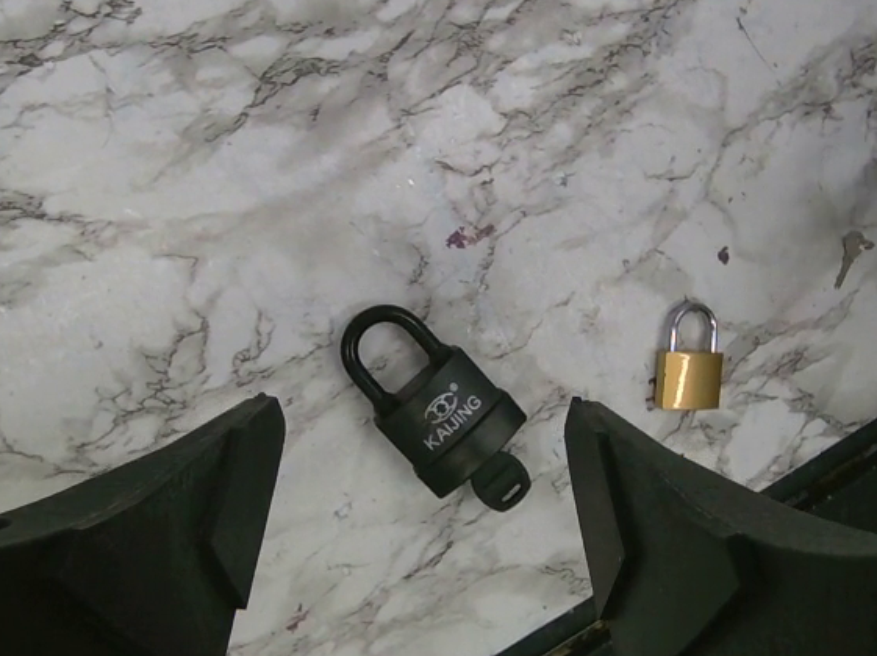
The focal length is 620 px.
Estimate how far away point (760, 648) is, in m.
0.06
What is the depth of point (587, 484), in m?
0.14
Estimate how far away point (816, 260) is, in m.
0.35
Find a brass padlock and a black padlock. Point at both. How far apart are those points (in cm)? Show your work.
Brass padlock: at (690, 375), depth ≈ 32.2 cm
Black padlock: at (451, 422), depth ≈ 27.6 cm
Offset in the image plane ≈ 12.7 cm
Depth offset = 32.2 - 27.6 = 4.6 cm
Distance = √(offset in the image plane² + depth offset²) = √(12.7² + 4.6²) = 13.5 cm
